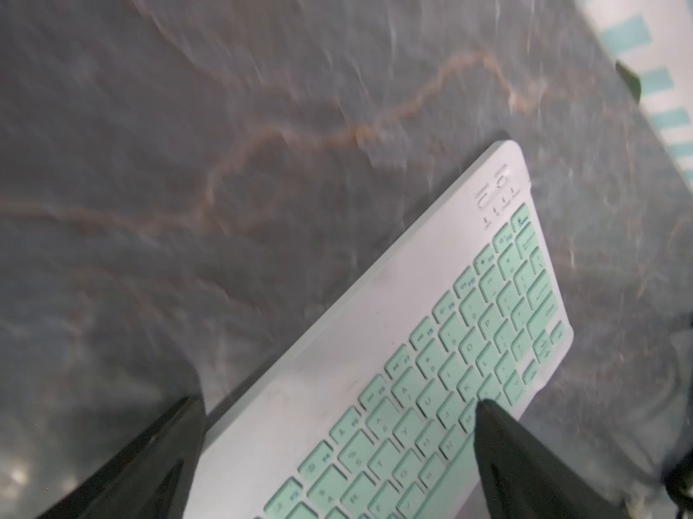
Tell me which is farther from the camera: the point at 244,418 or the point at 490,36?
the point at 490,36

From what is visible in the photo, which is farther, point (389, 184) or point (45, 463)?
point (389, 184)

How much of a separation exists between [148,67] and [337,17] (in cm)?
6.5

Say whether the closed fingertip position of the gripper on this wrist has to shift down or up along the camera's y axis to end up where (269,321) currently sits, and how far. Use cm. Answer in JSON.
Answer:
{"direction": "up", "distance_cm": 2.7}

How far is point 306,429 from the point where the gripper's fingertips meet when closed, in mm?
32

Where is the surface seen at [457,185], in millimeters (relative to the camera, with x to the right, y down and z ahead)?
(52, -33, 140)

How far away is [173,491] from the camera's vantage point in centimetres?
8.4

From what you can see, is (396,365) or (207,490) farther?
(396,365)

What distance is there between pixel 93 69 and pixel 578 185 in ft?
0.840

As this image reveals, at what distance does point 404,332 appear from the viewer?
5.39 inches

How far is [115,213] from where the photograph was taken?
79 mm

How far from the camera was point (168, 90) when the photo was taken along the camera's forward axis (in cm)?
8.1

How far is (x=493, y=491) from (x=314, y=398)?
65 millimetres

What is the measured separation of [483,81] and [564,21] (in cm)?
7.8

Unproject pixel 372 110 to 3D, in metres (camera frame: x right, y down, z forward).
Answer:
(0.010, -0.055, 0.114)

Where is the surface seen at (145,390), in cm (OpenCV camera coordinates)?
(-6.3, 3.8, 8.9)

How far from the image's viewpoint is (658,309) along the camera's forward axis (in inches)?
12.38

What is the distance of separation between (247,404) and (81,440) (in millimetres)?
47

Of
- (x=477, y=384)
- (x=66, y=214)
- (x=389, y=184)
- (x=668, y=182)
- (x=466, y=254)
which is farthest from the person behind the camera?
(x=668, y=182)

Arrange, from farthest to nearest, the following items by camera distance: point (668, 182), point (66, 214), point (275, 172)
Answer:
point (668, 182)
point (275, 172)
point (66, 214)

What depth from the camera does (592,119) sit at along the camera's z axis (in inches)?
7.81

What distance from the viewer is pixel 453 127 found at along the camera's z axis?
13.4cm

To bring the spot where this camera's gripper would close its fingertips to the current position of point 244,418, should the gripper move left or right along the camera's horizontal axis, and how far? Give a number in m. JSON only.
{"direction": "left", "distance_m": 0.034}

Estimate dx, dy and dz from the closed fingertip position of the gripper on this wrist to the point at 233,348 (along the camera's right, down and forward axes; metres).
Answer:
(-0.036, -0.019, 0.005)

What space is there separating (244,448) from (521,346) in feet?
0.553

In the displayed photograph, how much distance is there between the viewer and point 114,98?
0.075 m

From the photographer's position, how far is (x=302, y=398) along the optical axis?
4.60 inches
